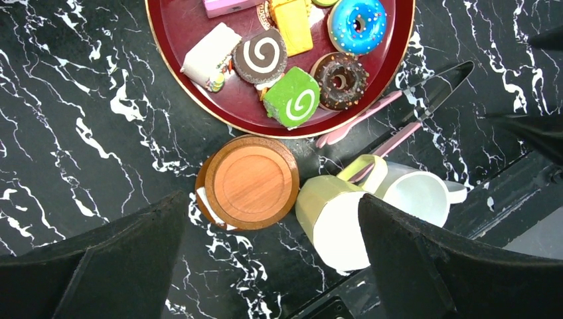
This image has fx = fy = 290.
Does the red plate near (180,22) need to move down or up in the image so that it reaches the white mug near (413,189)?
Down.

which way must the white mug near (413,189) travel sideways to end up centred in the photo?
Left.

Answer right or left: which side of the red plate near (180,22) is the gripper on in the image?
Right.

